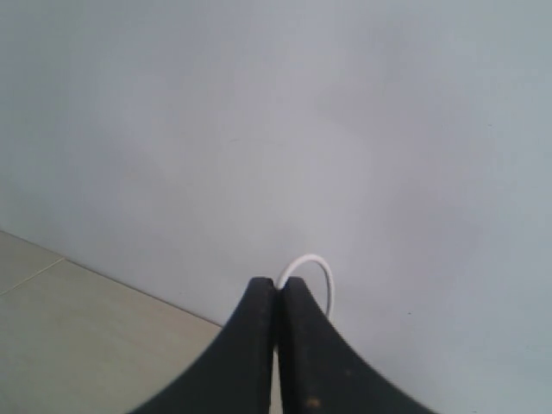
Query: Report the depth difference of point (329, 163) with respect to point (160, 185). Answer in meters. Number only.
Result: -0.188
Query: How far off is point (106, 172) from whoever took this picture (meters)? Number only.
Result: 0.761
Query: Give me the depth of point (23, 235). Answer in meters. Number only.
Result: 1.058
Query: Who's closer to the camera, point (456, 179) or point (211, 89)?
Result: point (456, 179)
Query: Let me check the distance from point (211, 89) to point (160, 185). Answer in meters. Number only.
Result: 0.213
